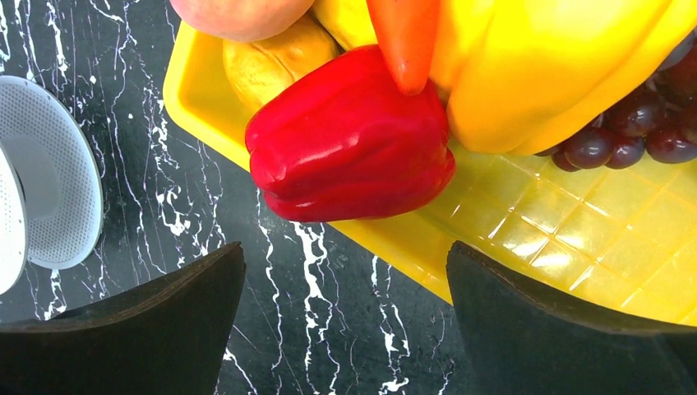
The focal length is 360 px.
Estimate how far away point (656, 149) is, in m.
0.16
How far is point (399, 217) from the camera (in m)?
0.21
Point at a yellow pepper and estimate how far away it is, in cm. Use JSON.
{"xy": [541, 61], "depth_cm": 10.6}
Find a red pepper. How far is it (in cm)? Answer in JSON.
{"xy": [352, 160], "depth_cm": 14.0}
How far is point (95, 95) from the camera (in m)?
0.31
